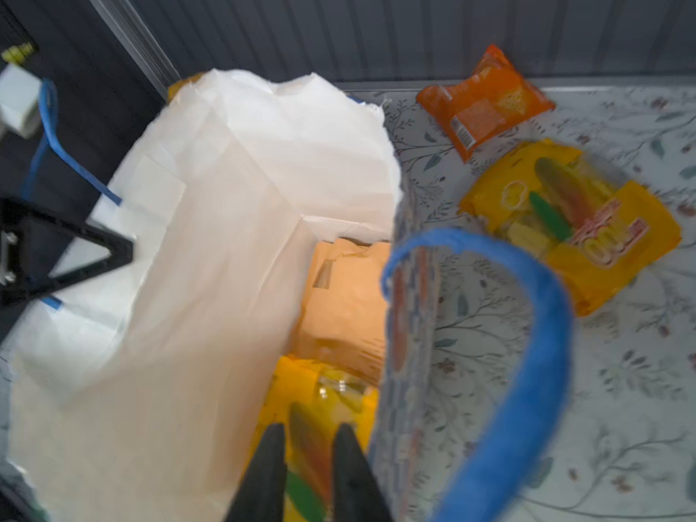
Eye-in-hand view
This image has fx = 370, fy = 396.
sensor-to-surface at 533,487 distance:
35cm
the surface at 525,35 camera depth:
52cm
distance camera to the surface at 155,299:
25cm
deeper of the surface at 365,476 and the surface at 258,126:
the surface at 258,126
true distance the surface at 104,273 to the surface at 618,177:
53cm
